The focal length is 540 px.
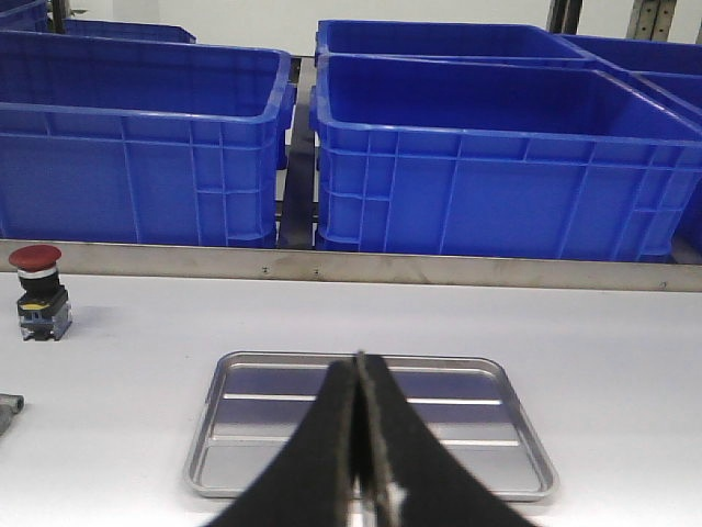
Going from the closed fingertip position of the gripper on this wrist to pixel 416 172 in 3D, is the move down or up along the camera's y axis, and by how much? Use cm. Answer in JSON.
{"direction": "up", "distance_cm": 11.3}

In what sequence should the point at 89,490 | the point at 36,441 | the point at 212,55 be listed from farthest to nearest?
the point at 212,55 > the point at 36,441 > the point at 89,490

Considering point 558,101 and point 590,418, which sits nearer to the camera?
point 590,418

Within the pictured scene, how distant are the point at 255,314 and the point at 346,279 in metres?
0.122

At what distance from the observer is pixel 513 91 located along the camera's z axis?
0.825 m

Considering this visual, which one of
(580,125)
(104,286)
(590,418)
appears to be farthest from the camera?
(580,125)

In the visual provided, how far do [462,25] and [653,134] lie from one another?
532mm

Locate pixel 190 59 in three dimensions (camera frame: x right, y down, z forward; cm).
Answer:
(-22.6, -27.4, 78.2)

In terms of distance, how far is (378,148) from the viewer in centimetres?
54.3

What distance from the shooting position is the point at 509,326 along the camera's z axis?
53.8cm

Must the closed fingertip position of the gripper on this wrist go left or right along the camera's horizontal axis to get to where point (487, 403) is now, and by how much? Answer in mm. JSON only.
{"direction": "right", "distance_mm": 106}

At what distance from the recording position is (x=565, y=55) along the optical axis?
913 millimetres

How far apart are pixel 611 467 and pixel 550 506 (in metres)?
0.065

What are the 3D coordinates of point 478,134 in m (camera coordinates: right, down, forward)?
(0.130, -0.115, 0.537)

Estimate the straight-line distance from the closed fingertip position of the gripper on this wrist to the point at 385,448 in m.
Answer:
0.038

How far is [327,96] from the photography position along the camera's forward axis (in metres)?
0.606

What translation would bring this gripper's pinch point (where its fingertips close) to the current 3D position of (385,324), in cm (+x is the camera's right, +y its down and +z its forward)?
(3.4, 4.0, 41.3)

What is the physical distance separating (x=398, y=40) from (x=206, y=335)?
80.2 cm

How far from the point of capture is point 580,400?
1.438 ft

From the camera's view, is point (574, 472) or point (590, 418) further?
point (590, 418)

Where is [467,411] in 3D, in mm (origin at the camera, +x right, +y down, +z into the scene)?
(92, 122, 414)

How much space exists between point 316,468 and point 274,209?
1.786 ft

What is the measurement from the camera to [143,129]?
52.3 centimetres

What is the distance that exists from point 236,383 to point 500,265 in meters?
0.328

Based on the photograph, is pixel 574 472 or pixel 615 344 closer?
pixel 574 472

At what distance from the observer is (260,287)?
0.586 meters

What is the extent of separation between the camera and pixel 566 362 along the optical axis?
1.598ft
